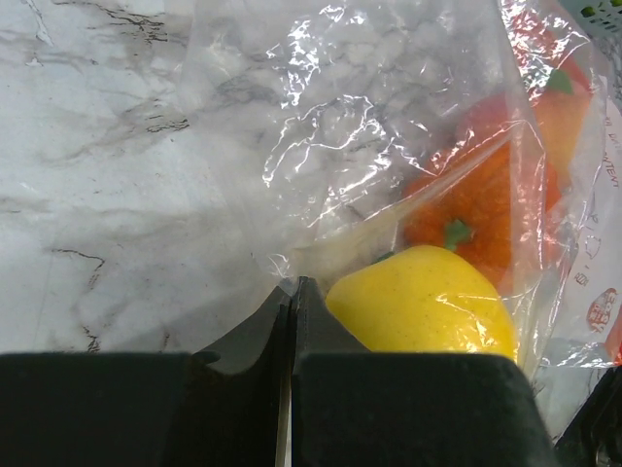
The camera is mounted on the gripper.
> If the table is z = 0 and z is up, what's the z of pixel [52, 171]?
It's 0.0 cm up.
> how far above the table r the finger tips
I'd estimate 2.4 cm.
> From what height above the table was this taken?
The camera is at 14.9 cm.
